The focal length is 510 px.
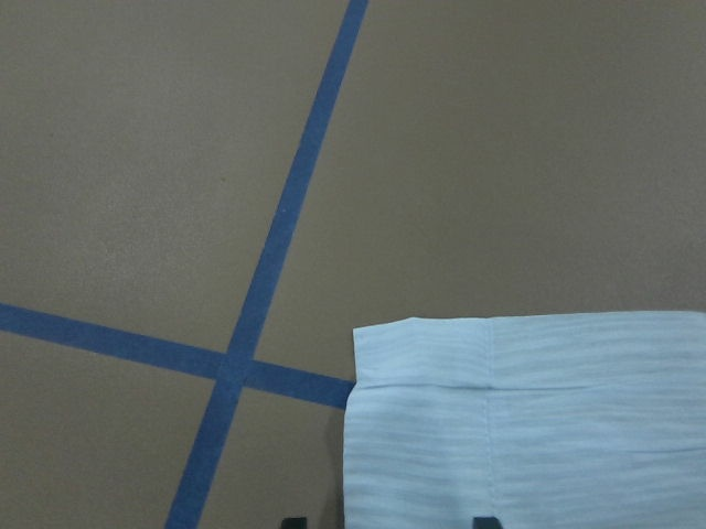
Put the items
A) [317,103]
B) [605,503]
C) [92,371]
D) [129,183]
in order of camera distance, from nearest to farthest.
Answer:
[605,503], [92,371], [129,183], [317,103]

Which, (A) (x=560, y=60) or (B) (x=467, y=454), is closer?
(B) (x=467, y=454)

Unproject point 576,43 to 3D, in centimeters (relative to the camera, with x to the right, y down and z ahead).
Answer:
(11.4, -11.4, 26.1)

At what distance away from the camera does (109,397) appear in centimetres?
17.9

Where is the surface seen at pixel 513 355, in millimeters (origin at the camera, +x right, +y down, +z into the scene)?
(57, 31, 183)

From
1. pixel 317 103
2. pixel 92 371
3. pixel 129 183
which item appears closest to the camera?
pixel 92 371

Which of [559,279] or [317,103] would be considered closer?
[559,279]

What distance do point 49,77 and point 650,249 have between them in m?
0.29

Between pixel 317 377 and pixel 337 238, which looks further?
pixel 337 238

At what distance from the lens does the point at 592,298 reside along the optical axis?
19.5 centimetres

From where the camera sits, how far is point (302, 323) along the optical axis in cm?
19.1

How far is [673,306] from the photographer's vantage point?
0.634 feet

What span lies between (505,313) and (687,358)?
6.4cm

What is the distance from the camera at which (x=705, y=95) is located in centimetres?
24.4

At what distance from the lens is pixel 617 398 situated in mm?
175

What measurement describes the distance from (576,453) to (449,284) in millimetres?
72

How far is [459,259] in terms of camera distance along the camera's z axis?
0.667 feet

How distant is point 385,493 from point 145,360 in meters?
0.10

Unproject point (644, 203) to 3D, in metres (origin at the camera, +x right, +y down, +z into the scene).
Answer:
(0.122, -0.027, 0.215)

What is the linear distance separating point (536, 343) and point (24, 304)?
0.19 m

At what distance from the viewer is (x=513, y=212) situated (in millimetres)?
213

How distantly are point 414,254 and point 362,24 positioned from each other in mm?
139

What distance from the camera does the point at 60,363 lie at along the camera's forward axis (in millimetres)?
185
